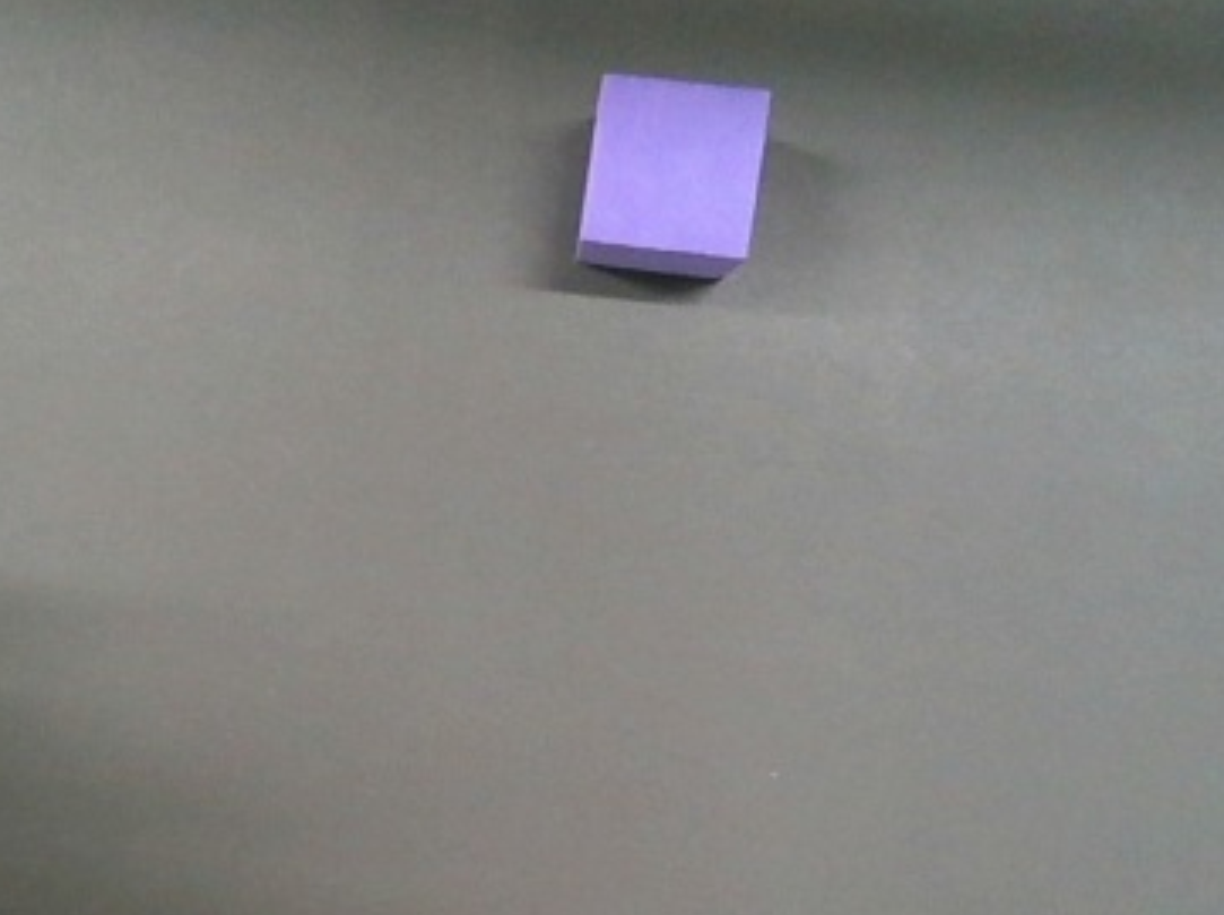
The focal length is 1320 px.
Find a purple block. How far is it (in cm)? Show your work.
Position in the image: (676, 150)
Opposite edges: (660, 273), (687, 82)
Size in pixels = √((687 − 660)² + (273 − 82)²) = 193 px
Real size ≈ 6.8 cm
Distance = focal length × real size ÷ size in pixels = 1320 × 6.8 ÷ 193 = 46.5 cm
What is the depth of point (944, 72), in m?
0.519
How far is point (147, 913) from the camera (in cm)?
59.7
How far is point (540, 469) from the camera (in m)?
0.554
